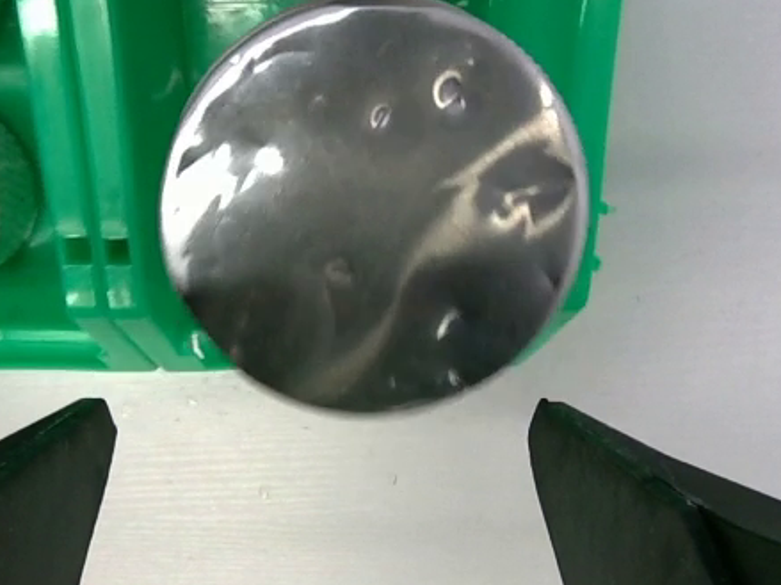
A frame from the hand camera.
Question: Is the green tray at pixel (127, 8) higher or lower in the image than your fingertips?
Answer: Higher.

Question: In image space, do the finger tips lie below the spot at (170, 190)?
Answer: Yes.

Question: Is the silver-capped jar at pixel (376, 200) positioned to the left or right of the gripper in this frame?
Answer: Right.

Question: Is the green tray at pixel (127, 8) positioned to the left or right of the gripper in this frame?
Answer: Left.

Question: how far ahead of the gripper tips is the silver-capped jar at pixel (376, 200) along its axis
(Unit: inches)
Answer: Roughly 0.5 in.

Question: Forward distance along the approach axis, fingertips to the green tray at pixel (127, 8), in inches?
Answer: Roughly 2.8 in.

